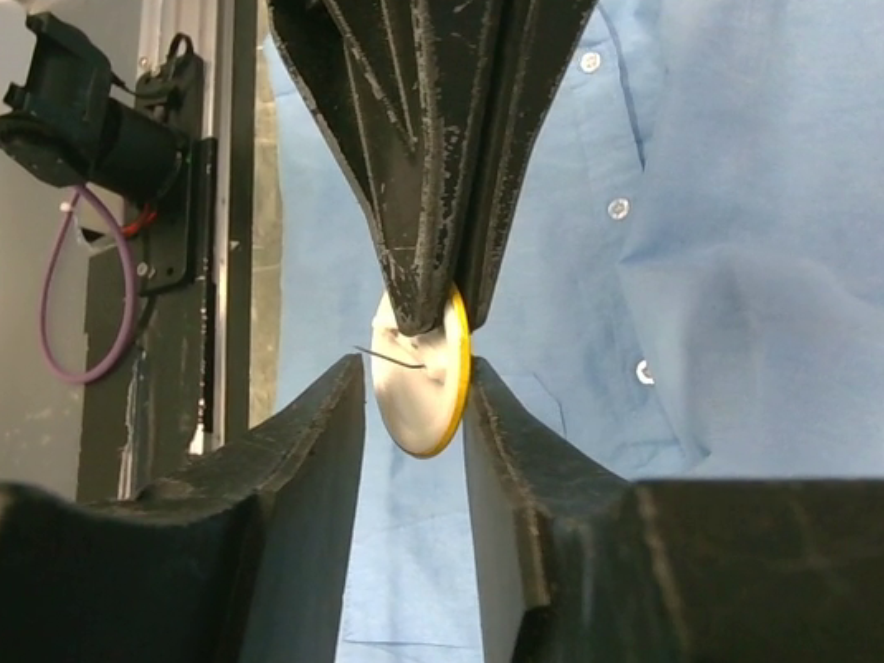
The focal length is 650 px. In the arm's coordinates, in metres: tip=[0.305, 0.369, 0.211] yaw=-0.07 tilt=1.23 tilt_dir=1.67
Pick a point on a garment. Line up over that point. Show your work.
Garment: at (731, 225)
Where the gripper would land: (409, 369)
Offset right in the picture ≈ 0.072 m
Offset up in the picture ≈ 0.090 m
Picture right, in the arm's axes = (cos(yaw), sin(yaw)) = (cos(-0.07), sin(-0.07)) = (0.998, -0.070)
Picture up, in the arm's axes = (-sin(yaw), cos(yaw)) = (0.070, 0.998)
Move = offset right × picture right + offset up × picture up = 0.072 × (0.998, -0.070) + 0.090 × (0.070, 0.998) = (0.078, 0.085) m
Goal = tip + move = (0.305, 0.369) + (0.078, 0.085) = (0.383, 0.454) m
Distance to move = √(0.078² + 0.085²) = 0.115 m
Already lined up (within 0.02 m)? 0.115 ≥ 0.02, so no
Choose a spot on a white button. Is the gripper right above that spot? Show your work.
White button: at (617, 202)
Where the gripper would land: (409, 369)
Offset right in the picture ≈ 0.020 m
Offset up in the picture ≈ 0.118 m
Picture right, in the arm's axes = (cos(yaw), sin(yaw)) = (cos(-0.07), sin(-0.07)) = (0.998, -0.070)
Picture up, in the arm's axes = (-sin(yaw), cos(yaw)) = (0.070, 0.998)
Move = offset right × picture right + offset up × picture up = 0.020 × (0.998, -0.070) + 0.118 × (0.070, 0.998) = (0.028, 0.116) m
Goal = tip + move = (0.305, 0.369) + (0.028, 0.116) = (0.333, 0.485) m
Distance to move = √(0.028² + 0.116²) = 0.119 m
Lined up (within 0.02 m)? 0.119 ≥ 0.02, so no
